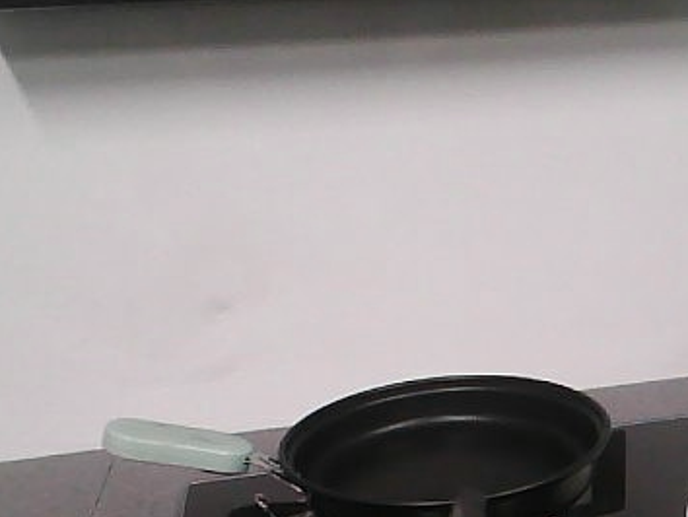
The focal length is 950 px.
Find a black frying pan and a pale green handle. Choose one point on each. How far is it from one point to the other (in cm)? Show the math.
Black frying pan: at (381, 459), depth ≈ 52.3 cm
Pale green handle: at (158, 442), depth ≈ 42.2 cm
Difference across the image ≈ 9.3 cm
Depth difference = 52.3 - 42.2 = 10.1 cm
Straight-line distance = sqrt(difference across the image^2 + depth difference^2) = sqrt(9.3^2 + 10.1^2) = 13.7 cm
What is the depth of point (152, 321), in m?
0.713
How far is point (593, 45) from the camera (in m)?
0.702
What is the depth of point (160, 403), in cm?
73.6
